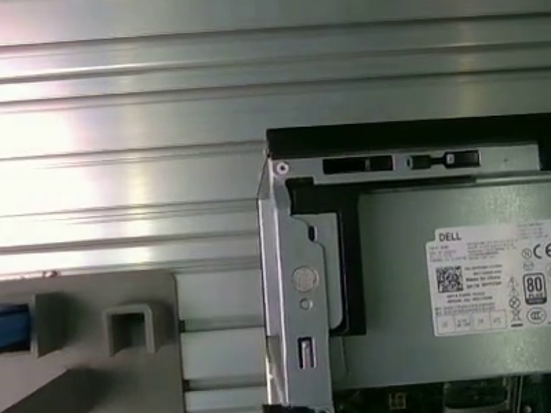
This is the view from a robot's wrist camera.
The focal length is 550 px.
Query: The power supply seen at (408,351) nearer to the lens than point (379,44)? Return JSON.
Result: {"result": true}
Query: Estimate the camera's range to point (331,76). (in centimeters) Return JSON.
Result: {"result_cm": 38.8}
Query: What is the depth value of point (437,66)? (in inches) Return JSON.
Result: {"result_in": 15.5}
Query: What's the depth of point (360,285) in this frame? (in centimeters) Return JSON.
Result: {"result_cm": 20.4}
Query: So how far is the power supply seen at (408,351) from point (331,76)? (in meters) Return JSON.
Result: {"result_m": 0.229}
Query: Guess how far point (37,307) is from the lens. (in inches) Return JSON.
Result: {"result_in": 12.7}
